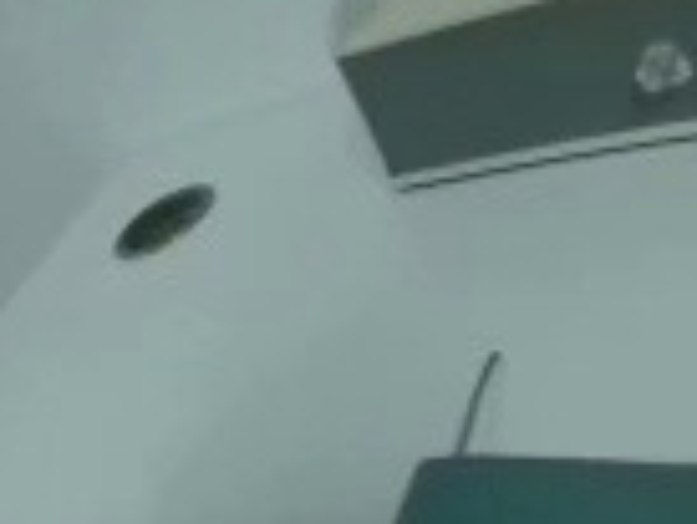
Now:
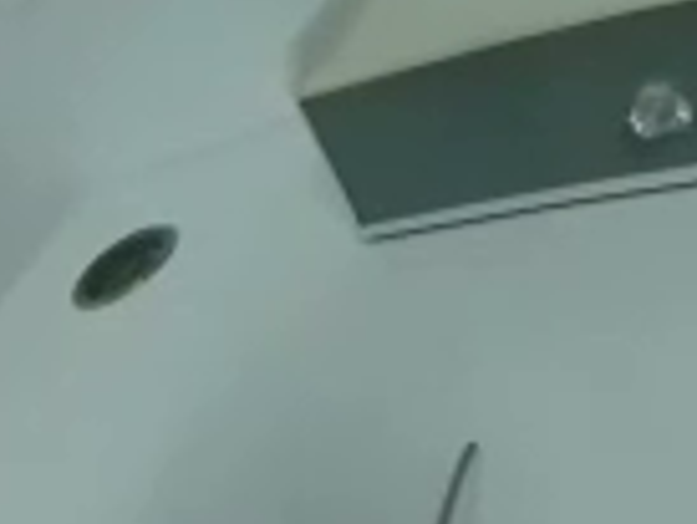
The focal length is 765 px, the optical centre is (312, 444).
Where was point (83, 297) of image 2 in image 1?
[124, 250]
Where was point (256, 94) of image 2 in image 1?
[295, 56]
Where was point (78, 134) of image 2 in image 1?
[117, 102]
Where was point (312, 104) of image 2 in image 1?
[349, 63]
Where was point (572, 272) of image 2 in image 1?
[583, 215]
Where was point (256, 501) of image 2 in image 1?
[296, 414]
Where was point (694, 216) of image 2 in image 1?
[694, 166]
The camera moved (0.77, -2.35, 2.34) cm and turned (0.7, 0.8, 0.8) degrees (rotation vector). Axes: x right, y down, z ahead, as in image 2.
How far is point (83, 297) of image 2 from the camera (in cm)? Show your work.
Match in image 1: (124, 250)
Lens distortion: small
With the camera's turn undone = (124, 250) rotated by (-0.7, -0.8, -0.8) degrees = (111, 262)
Disparity in y = 262 - 297 = -35 px
Pixels from centre = 262 - 444 = -182 px
Depth = (focal length × move down - pixels from centre × move ahead) / disparity = (765 × (-2.35) - (-182) × 2.34) / (-35) = (-1797.75 - (-425.88)) / (-35) = -1371.87 / (-35) = 39.2 cm
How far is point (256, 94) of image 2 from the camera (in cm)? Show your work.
Match in image 1: (295, 56)
Lens distortion: too large to triangulate
Depth by eye ≈ 39.3 cm
